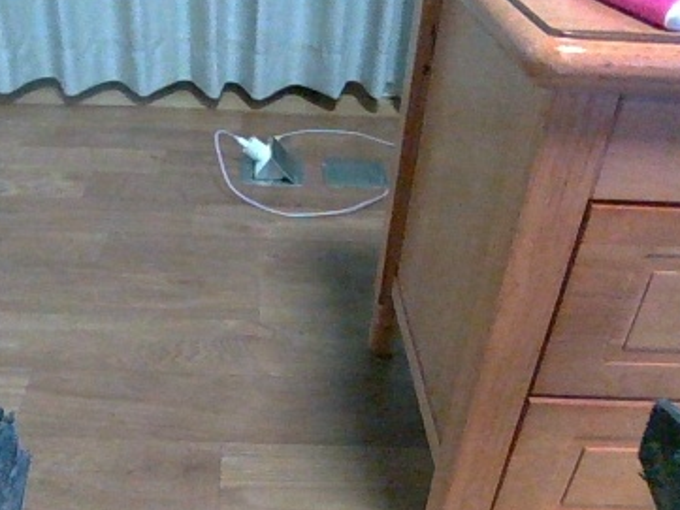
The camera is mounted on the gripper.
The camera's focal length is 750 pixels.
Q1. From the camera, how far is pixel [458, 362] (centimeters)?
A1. 60.5 cm.

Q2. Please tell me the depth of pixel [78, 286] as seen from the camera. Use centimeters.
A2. 105.2 cm.

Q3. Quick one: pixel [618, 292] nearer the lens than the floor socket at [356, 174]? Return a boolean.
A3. True

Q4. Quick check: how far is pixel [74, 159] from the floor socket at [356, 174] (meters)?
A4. 0.546 m.

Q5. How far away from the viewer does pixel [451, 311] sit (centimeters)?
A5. 63.3 cm.

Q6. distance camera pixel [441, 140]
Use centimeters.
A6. 69.2 cm.

